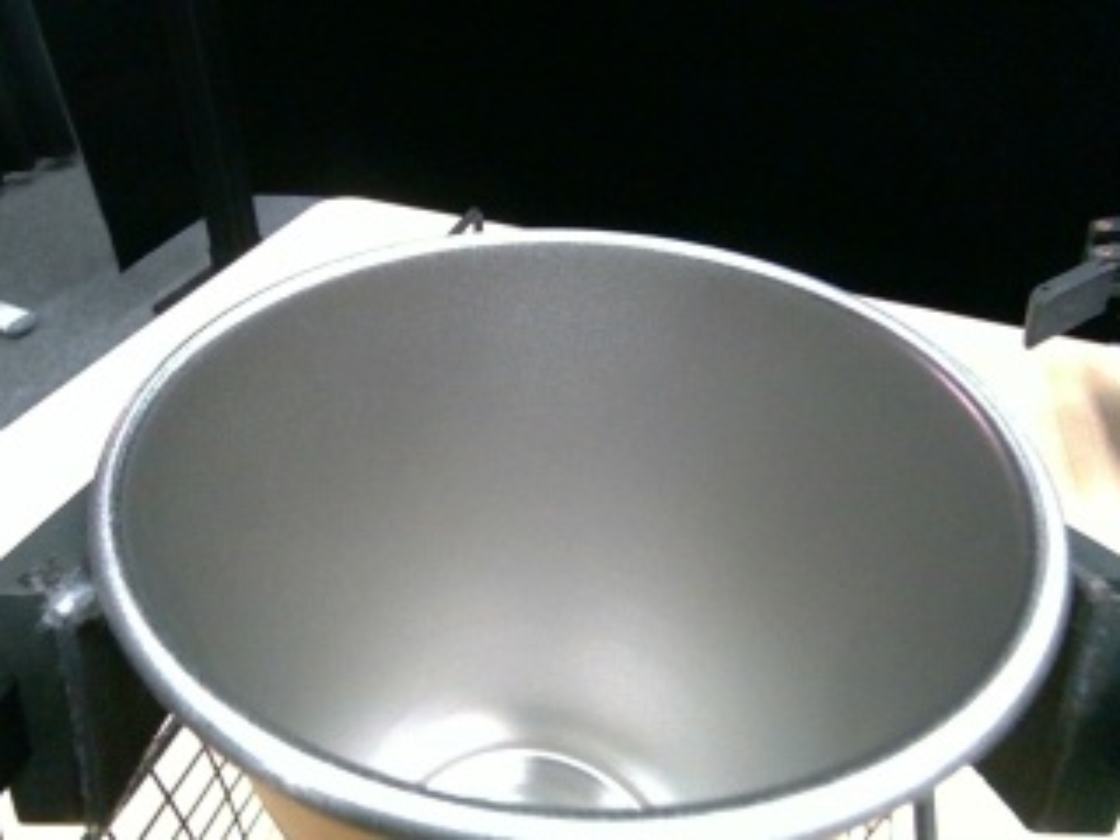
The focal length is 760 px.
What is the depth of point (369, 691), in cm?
10.8
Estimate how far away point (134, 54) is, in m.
1.259
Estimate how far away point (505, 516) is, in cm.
11.2
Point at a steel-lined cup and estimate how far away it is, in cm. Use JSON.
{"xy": [582, 540], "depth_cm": 11.2}
